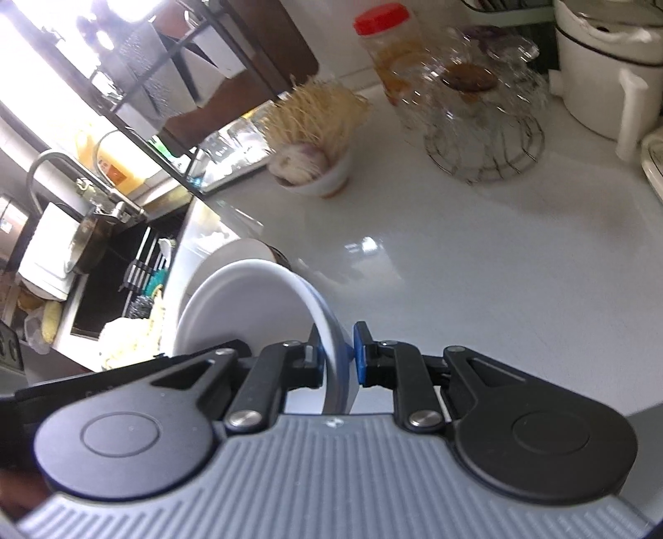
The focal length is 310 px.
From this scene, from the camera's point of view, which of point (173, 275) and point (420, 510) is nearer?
point (420, 510)

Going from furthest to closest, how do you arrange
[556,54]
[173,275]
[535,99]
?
[173,275] → [556,54] → [535,99]

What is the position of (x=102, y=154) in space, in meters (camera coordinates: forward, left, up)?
(0.701, 0.716, 0.303)

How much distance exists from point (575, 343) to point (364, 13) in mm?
545

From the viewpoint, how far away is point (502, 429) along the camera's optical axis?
1.84 inches

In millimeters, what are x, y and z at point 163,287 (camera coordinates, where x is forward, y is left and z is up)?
(551, 351, -68)

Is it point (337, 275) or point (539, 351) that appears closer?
point (539, 351)

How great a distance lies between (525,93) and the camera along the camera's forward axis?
26.6cm

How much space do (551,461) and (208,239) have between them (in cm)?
58.7

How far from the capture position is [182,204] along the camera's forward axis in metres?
0.697

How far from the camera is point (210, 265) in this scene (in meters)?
0.421

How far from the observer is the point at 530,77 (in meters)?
0.260

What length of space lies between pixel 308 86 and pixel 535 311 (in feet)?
1.331

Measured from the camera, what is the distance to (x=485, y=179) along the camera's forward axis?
0.333 m

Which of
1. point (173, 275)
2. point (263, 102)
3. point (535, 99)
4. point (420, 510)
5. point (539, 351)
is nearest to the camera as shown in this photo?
point (420, 510)

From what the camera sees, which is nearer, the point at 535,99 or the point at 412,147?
the point at 535,99

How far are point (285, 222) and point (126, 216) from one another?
690mm

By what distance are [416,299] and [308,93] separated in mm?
309

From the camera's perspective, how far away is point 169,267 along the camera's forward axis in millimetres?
573

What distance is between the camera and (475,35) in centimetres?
28.2

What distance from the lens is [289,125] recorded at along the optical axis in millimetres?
402

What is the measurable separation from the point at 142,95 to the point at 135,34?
4.80 inches

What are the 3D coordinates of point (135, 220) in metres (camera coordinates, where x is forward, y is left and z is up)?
(0.824, 0.642, 0.106)
